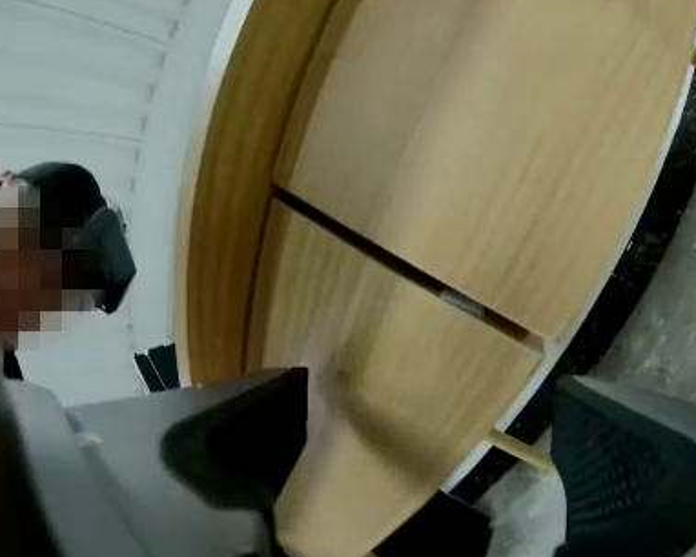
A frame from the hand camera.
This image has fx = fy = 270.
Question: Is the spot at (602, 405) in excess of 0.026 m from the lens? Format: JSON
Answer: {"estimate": true}

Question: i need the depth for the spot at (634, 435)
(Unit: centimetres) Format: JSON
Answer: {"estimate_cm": 3.4}

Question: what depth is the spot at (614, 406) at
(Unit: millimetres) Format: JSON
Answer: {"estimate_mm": 43}

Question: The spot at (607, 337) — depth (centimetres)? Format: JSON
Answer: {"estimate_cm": 48.5}

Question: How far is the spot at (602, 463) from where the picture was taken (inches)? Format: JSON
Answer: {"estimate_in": 1.7}

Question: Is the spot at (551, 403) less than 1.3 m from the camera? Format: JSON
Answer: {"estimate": true}

